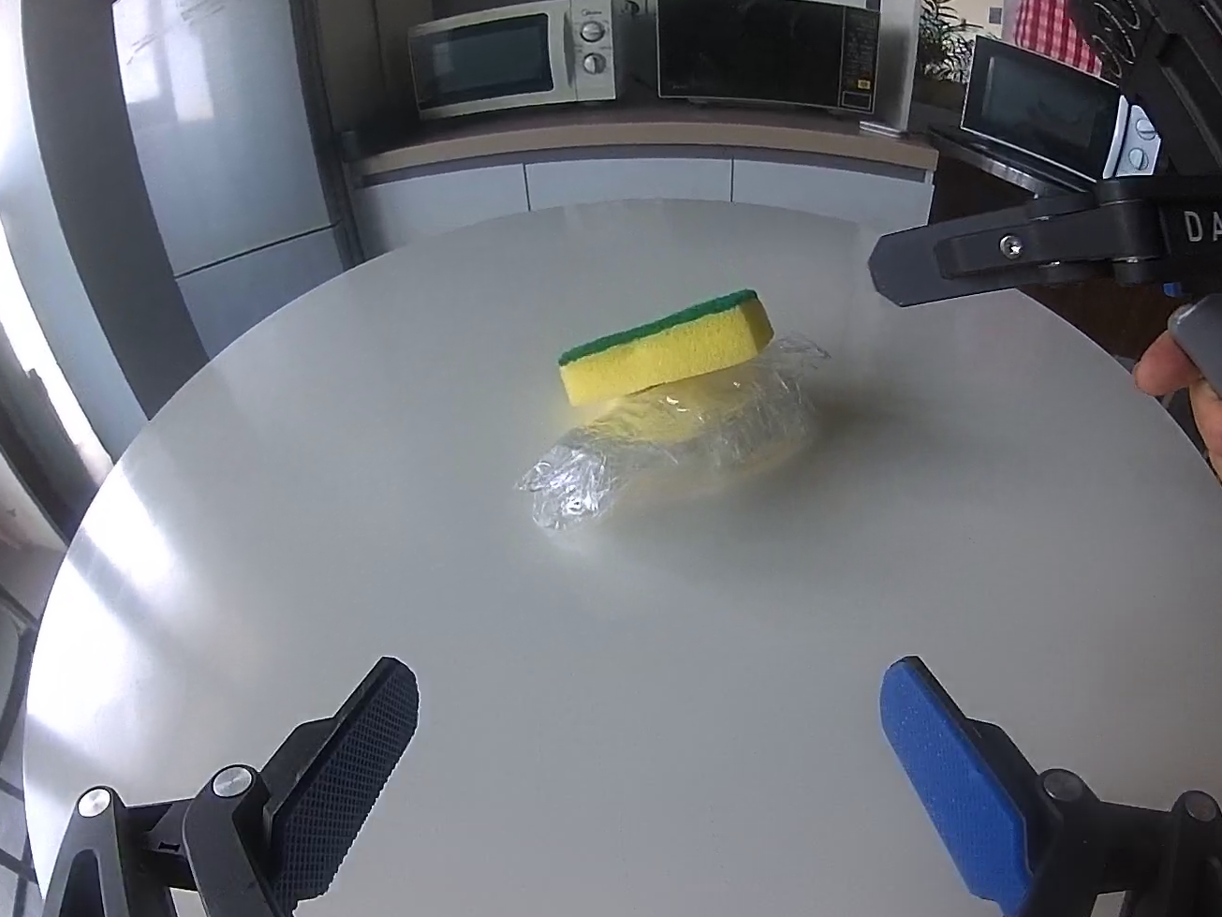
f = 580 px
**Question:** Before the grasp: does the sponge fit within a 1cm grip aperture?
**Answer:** no

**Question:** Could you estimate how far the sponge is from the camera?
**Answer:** 23.0cm

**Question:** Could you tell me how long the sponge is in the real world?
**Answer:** 9.7cm

